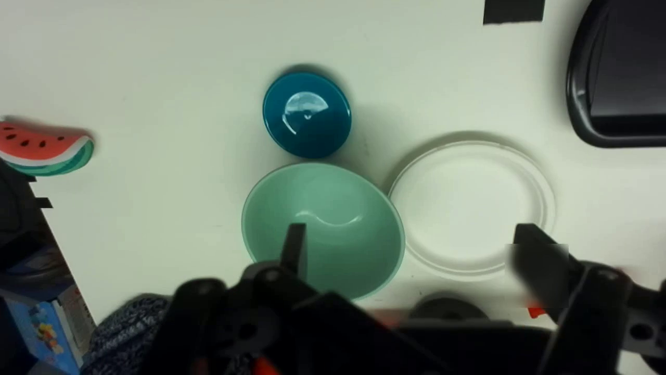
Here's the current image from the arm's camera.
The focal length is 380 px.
### Which is the more faraway one, the surface at (x=594, y=307) or the surface at (x=310, y=124)?
surface at (x=310, y=124)

### Is the camera more than 600 millimeters away from the surface at (x=61, y=59)? True or false?
False

### what is distance between the green bowl seen at (x=333, y=219) and the white plate seen at (x=471, y=208)
(Unit: mm) A rough figure will do. Number only.
157

### For the white plate seen at (x=471, y=208) and the surface at (x=169, y=200), which is farther from the camera?
surface at (x=169, y=200)

### Report the point-to-point distance between the surface at (x=310, y=124) and the surface at (x=347, y=58). (Unit: mm) A rough figure will do. Number only.
80

### What depth would a depth sensor at the camera report for the green bowl seen at (x=333, y=219)? (Unit: mm) A rough figure will do. Number only.
458

